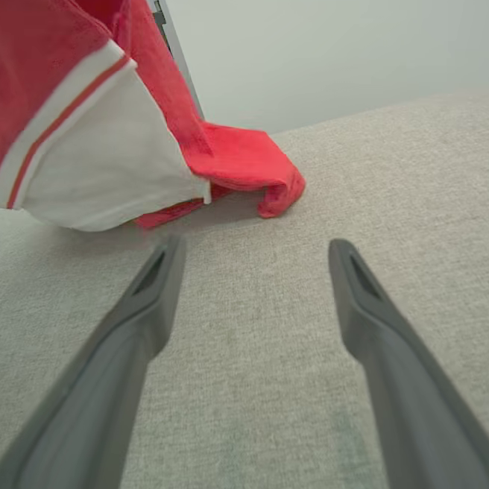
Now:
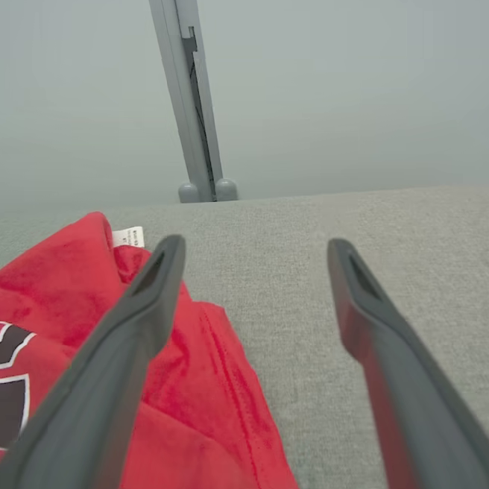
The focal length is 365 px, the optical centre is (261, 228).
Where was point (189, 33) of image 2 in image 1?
[156, 8]
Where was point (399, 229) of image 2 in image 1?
[364, 132]
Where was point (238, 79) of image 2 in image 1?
[209, 42]
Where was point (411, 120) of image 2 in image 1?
[381, 54]
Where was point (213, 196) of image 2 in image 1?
hidden
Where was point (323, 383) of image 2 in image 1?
[297, 245]
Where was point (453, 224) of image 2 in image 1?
[415, 120]
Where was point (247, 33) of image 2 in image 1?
out of view
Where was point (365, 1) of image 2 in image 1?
out of view
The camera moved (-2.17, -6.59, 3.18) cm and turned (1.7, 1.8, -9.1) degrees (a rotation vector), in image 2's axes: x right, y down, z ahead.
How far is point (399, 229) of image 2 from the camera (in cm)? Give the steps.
In image 1: (364, 132)
Lens distortion: small
Without the rotation = (364, 132) rotated by (-1.7, -1.8, 9.1) degrees = (364, 161)
Parallax in y = 161 - 229 = -68 px
Pixels from centre = 161 - 228 = -67 px
Depth = (focal length · move down - pixels from centre · move ahead) / parallax = (365 · (-6.59) - (-67) · 3.18) / (-68) = (-2405.35 - (-213.06)) / (-68) = -2192.29 / (-68) = 32.2 cm
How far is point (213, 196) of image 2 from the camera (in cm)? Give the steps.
In image 1: hidden, so can't triangulate
Depth ≈ 71.1 cm
